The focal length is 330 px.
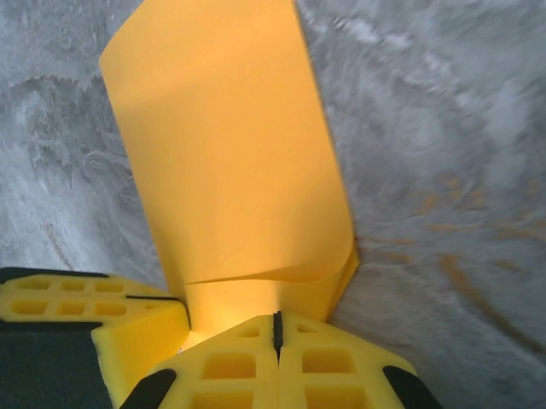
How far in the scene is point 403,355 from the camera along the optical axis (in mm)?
73

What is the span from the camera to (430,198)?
64mm

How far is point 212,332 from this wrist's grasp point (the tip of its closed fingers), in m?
0.041

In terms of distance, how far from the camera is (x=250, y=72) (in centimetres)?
8.8

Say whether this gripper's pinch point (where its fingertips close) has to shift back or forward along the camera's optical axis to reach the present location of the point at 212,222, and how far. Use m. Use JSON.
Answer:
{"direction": "forward", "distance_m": 0.018}

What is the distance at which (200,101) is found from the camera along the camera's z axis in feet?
0.342

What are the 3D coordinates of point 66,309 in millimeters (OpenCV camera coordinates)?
(-70, 36, 112)

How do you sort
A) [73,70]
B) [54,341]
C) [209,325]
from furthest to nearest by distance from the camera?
[73,70]
[209,325]
[54,341]

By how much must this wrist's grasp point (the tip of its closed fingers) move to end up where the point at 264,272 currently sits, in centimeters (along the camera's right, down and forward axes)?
(-0.4, -1.6, 0.5)

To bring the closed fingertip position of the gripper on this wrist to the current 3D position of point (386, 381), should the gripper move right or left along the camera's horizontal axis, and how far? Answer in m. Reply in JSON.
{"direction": "right", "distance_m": 0.019}

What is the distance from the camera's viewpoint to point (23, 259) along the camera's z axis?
1.234ft

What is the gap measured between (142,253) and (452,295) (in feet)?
0.439

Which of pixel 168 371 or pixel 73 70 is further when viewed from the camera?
pixel 73 70

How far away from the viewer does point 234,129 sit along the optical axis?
0.315ft

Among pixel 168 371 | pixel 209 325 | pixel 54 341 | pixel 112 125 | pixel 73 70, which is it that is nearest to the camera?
pixel 168 371

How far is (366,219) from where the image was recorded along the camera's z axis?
2.90 inches

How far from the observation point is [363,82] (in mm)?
69

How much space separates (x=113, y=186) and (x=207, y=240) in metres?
0.078

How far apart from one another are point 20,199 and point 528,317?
405 mm

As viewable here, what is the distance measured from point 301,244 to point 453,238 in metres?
0.036

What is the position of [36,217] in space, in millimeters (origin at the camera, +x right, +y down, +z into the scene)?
(-214, 12, 296)

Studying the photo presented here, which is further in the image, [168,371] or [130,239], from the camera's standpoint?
[130,239]

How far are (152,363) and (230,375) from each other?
0.184 ft

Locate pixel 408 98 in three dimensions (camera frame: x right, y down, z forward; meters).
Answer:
(0.026, -0.020, 0.063)

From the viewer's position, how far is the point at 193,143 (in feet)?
0.363

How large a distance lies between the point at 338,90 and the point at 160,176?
0.270ft
